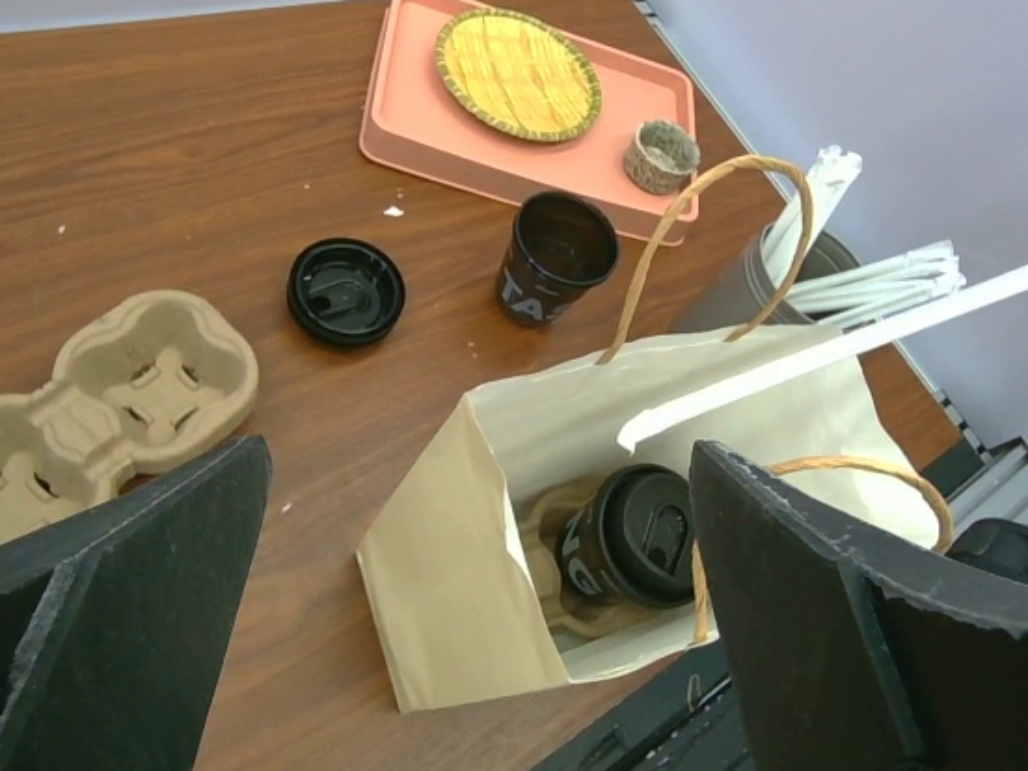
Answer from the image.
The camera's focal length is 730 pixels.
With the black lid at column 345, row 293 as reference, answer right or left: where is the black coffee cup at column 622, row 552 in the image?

right

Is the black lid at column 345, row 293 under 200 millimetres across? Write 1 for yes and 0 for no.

1

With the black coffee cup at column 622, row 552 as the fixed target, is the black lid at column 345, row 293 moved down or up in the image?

down

